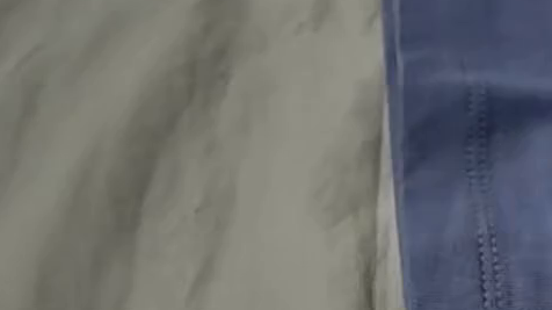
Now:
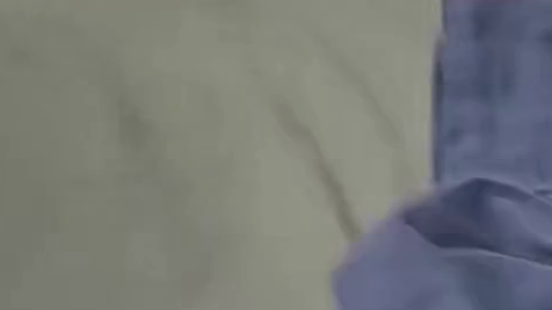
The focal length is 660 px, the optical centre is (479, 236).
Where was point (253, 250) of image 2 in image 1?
out of view
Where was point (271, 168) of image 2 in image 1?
out of view
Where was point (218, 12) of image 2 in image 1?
out of view
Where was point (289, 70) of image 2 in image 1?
out of view
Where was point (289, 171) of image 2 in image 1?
out of view
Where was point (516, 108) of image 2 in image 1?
out of view
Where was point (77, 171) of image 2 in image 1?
out of view
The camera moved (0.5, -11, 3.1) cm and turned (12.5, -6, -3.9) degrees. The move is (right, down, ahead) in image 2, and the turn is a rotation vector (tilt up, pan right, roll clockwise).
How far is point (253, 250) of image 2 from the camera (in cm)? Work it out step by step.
Same point in image 1: out of view, so can't triangulate
Depth by eye ≈ 21.3 cm
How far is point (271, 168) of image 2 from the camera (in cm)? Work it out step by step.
Same point in image 1: out of view, so can't triangulate
Depth by eye ≈ 23.8 cm
